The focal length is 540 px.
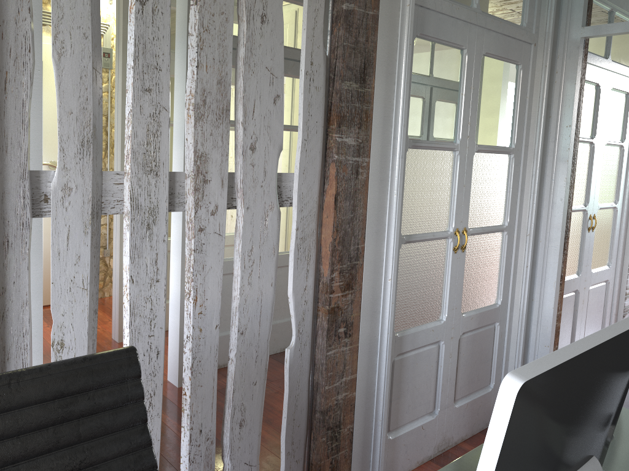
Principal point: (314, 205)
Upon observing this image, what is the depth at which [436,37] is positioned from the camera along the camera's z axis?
2.32 metres

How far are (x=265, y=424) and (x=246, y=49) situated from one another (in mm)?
2061

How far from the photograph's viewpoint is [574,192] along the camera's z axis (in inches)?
136

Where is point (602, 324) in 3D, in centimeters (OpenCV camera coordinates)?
(212, 88, 401)

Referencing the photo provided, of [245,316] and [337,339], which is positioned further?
[337,339]

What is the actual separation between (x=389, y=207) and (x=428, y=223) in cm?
38

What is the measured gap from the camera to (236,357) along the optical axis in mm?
1803

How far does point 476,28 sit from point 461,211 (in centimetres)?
85

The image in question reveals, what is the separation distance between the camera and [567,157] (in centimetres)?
292

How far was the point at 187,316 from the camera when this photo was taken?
167 cm

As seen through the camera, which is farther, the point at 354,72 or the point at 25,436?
the point at 354,72

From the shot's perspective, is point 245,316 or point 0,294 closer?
point 0,294

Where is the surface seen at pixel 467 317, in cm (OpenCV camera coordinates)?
(77, 56, 273)

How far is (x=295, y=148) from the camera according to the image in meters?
4.95

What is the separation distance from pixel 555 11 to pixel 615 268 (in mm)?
2121

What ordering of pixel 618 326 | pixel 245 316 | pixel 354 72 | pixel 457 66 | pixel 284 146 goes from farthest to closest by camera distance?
1. pixel 284 146
2. pixel 457 66
3. pixel 354 72
4. pixel 245 316
5. pixel 618 326

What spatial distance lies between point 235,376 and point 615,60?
3.30m

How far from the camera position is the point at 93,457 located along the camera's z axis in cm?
113

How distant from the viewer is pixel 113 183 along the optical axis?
148 cm

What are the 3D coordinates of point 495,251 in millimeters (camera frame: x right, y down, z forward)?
(955, 243, 2871)

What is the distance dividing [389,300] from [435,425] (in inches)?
34.3

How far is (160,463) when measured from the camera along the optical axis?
2514mm

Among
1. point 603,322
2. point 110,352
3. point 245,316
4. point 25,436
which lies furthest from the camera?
point 603,322
